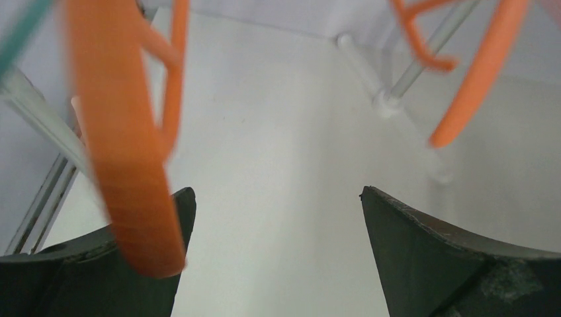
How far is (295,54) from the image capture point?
607mm

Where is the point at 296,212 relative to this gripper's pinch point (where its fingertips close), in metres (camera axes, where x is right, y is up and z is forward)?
(0.026, -0.070, 0.323)

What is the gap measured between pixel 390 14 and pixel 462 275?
2.005 feet

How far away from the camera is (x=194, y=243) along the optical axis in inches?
17.06

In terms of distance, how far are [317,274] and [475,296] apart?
40.1 centimetres

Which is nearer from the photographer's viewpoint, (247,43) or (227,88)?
(227,88)

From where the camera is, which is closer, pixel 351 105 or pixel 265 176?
pixel 265 176

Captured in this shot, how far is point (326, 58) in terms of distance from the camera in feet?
2.013

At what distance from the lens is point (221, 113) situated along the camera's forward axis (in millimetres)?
530

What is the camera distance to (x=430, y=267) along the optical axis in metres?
0.083

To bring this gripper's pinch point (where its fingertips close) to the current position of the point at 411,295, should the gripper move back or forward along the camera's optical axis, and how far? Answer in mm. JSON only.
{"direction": "back", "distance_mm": 54}

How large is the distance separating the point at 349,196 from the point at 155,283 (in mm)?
426

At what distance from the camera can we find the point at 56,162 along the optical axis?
487mm

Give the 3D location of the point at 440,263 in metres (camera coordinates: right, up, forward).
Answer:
(0.044, -0.029, 0.078)

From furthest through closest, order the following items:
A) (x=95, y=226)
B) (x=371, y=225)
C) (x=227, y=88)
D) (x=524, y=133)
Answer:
(x=524, y=133), (x=227, y=88), (x=95, y=226), (x=371, y=225)

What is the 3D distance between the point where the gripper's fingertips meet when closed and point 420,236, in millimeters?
76

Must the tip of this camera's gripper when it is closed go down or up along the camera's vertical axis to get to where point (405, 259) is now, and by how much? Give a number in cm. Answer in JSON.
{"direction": "down", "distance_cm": 1.8}

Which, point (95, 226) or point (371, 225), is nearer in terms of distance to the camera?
point (371, 225)

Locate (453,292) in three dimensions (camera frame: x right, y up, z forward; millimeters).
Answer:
(44, -34, 72)

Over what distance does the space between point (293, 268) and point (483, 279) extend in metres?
0.402

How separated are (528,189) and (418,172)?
0.224 m

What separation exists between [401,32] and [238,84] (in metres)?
0.360

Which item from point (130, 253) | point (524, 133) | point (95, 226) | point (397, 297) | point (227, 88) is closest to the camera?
point (130, 253)

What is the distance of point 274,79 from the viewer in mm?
575

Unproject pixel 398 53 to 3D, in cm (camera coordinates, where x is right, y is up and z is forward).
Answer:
(26.5, 24.2, 64.2)

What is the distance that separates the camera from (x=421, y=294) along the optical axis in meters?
0.088

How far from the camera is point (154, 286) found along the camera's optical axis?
101mm
